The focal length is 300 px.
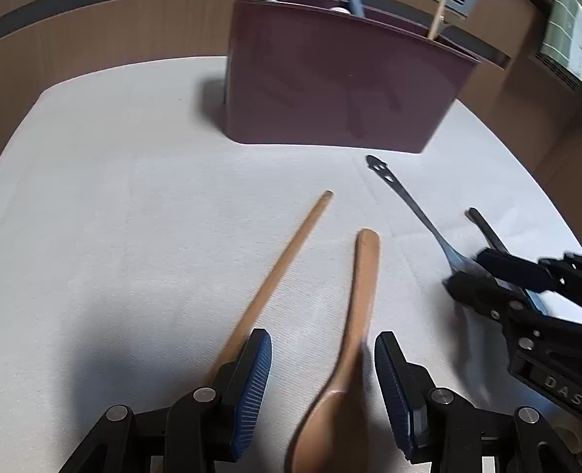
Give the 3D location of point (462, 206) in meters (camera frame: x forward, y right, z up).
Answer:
(0.216, 0.138, 0.026)

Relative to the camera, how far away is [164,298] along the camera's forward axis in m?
0.130

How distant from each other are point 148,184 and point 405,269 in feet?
0.532

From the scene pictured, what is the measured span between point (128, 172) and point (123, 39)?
219 millimetres

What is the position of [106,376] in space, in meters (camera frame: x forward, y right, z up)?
(0.101, -0.080, -0.057)

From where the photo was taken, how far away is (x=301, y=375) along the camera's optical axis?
119 mm

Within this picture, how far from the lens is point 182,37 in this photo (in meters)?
0.278

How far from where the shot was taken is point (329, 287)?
14.9 centimetres

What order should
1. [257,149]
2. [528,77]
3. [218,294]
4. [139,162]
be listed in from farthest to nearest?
[528,77]
[257,149]
[139,162]
[218,294]

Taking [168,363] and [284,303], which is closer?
[168,363]

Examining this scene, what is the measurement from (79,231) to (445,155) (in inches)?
12.12

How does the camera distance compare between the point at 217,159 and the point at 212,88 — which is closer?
the point at 217,159

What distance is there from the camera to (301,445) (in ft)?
0.326

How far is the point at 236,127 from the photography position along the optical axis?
0.201m

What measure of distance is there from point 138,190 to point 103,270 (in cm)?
5.6

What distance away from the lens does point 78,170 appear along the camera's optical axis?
0.553ft

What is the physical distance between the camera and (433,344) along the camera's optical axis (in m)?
0.137

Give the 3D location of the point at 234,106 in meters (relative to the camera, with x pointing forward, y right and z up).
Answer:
(0.189, -0.039, 0.088)

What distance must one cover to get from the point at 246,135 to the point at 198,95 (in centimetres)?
8.8

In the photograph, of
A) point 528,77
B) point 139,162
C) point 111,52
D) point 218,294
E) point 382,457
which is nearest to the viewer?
point 382,457

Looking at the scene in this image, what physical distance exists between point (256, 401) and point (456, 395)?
0.064 metres

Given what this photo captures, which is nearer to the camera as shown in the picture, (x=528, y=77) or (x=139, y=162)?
(x=139, y=162)

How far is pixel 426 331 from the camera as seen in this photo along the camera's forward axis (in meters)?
0.141
